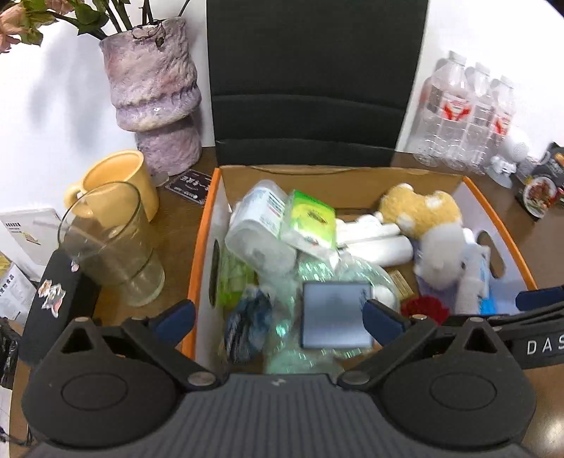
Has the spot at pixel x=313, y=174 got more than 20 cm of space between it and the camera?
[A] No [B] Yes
B
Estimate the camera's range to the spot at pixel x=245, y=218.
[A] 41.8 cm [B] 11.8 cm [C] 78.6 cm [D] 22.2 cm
D
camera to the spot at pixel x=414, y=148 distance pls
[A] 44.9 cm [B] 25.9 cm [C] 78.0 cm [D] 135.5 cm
A
